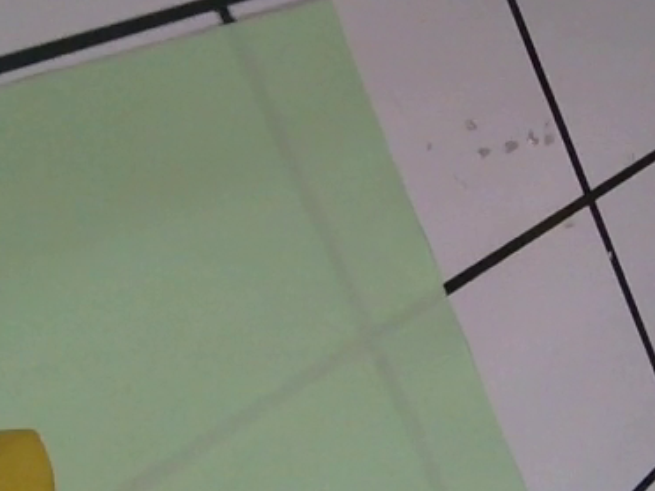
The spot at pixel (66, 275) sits 0.164 metres from the camera.
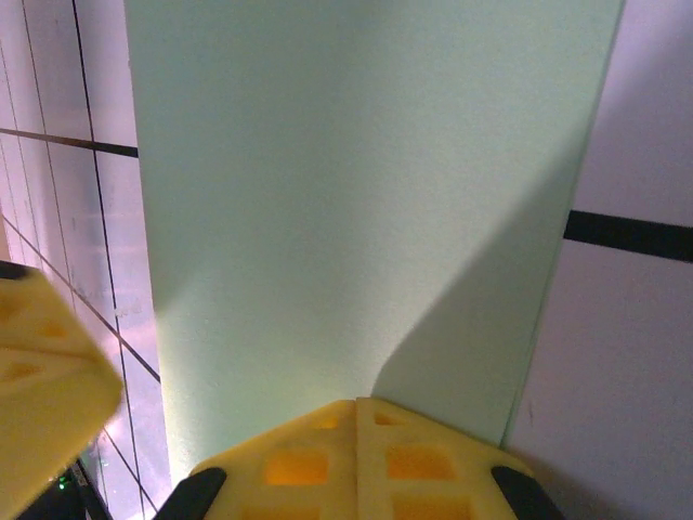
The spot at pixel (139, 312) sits 0.197 metres from the camera.
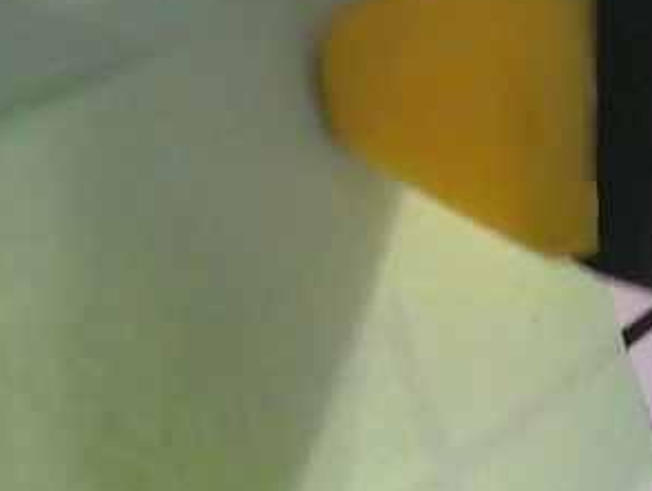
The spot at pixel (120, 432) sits 0.096 metres from the camera.
